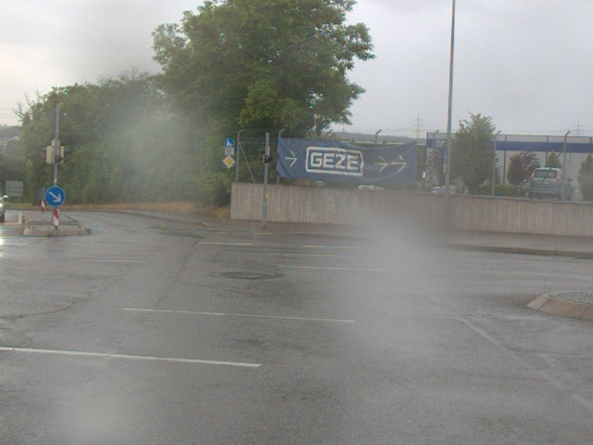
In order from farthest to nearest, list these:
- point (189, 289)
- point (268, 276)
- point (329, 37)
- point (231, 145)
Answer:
1. point (329, 37)
2. point (231, 145)
3. point (268, 276)
4. point (189, 289)

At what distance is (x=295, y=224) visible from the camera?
117ft

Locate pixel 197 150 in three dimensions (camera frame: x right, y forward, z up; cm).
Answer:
(-547, 5327, 382)

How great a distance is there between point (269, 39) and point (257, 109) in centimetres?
301

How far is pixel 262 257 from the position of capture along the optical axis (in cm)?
2076

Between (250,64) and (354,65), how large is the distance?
5.13m

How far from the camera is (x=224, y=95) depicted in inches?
1749

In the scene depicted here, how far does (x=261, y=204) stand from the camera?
3899 cm

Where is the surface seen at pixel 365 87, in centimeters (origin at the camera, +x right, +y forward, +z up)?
(303, 4173, 558)

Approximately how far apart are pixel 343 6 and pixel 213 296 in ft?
104

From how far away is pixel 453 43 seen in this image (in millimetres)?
31985

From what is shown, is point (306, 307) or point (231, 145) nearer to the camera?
point (306, 307)

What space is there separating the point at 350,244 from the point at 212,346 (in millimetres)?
16363

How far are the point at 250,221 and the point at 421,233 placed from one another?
33.8ft

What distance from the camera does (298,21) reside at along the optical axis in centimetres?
4079

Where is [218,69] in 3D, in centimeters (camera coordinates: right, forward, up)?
(-366, 4455, 679)

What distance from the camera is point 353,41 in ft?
142

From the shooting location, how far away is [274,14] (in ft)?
132

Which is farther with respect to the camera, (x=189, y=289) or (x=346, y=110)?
(x=346, y=110)

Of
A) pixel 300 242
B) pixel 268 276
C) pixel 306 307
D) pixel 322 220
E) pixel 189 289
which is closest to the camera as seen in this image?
pixel 306 307

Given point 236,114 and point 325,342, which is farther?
point 236,114

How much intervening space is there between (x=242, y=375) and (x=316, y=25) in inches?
1391

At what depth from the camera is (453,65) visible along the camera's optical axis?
3201 cm
